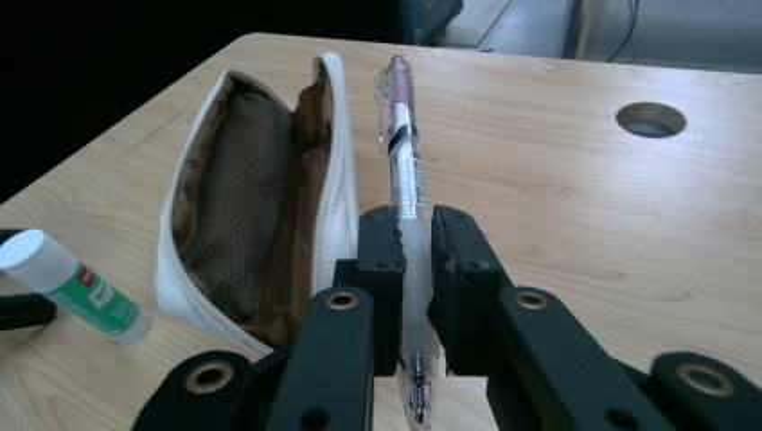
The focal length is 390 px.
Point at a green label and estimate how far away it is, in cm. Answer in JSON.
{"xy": [88, 297], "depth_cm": 22.8}
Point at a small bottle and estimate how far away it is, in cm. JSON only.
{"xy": [38, 263], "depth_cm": 20.1}
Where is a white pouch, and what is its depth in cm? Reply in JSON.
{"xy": [257, 219], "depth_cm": 22.2}
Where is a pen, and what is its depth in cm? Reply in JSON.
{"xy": [416, 369], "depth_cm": 9.0}
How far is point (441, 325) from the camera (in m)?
0.086
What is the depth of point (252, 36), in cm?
58.1
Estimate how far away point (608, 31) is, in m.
1.593
